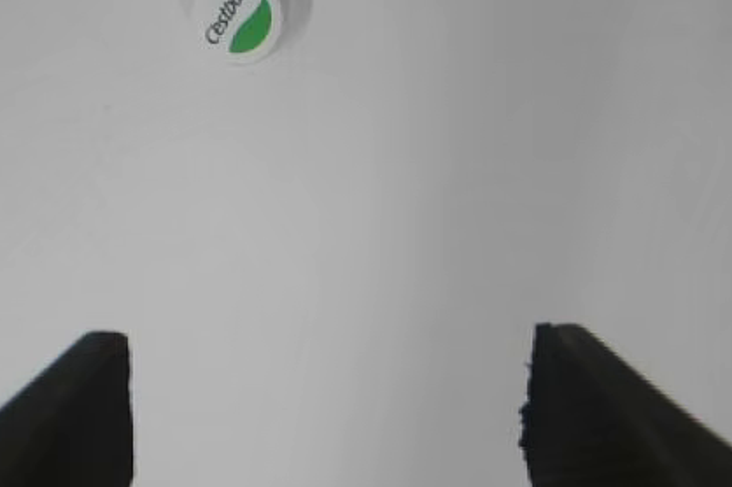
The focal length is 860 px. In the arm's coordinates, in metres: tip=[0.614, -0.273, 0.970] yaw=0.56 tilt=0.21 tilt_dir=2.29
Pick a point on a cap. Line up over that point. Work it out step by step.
Cap: pixel (237, 13)
Going straight down, the gripper lands at: (342, 167)
Error right in the image ≈ -0.034 m
Error up in the image ≈ 0.053 m
Image right, in the arm's axes = (cos(yaw), sin(yaw)) = (cos(0.56), sin(0.56)) = (0.847, 0.531)
Image up, in the arm's axes = (-sin(yaw), cos(yaw)) = (-0.531, 0.847)
Move = error right · image right + error up · image up = -0.034 · (0.847, 0.531) + 0.053 · (-0.531, 0.847) = (-0.057, 0.027) m
Goal = tip + move = (0.614, -0.273) + (-0.057, 0.027) = (0.557, -0.246) m
Length of the move = √((-0.057)² + 0.027²) = 0.063 m
Lined up before moving (within 0.02 m)? 0.063 ≥ 0.02, so no
